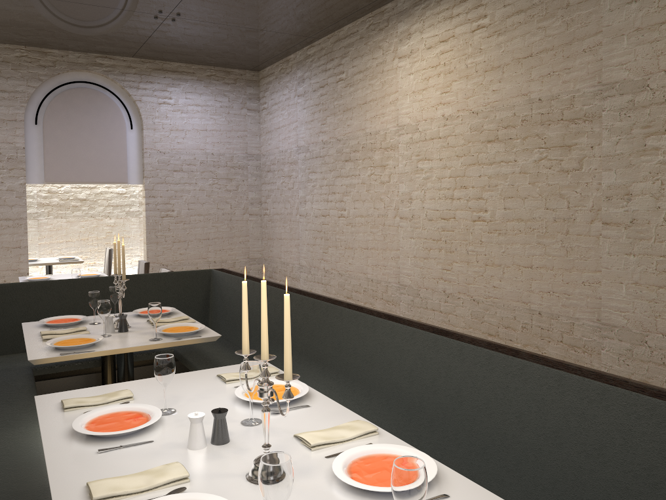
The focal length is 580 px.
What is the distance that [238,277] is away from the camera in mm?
4807

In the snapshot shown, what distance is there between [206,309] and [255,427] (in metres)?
3.29

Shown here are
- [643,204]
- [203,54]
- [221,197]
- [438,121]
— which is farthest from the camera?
[221,197]

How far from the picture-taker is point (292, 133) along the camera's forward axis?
8801 mm

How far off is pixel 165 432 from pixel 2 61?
7.72 m

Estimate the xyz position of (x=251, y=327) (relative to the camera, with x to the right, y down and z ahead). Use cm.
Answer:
(-63, 60, 453)

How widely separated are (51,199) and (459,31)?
7.37m

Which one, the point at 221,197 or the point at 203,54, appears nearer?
the point at 203,54

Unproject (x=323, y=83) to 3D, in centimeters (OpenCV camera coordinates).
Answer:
(-13, -228, 789)

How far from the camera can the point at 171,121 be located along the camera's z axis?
9125 millimetres

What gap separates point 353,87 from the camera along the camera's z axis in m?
7.23

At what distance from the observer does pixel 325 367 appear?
3497 millimetres

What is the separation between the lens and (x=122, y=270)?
3.84 metres

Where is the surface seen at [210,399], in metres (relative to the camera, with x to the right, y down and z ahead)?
(-0.53, 0.64, 2.52)

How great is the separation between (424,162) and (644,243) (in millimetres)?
2531

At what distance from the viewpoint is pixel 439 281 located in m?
6.00

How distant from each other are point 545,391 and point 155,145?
8.07m

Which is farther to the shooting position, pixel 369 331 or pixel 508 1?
pixel 508 1

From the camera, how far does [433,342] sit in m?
2.64

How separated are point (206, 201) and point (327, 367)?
653 cm

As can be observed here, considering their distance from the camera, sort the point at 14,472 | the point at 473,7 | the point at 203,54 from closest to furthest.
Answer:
the point at 14,472 → the point at 473,7 → the point at 203,54

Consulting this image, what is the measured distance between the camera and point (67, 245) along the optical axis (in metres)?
9.88
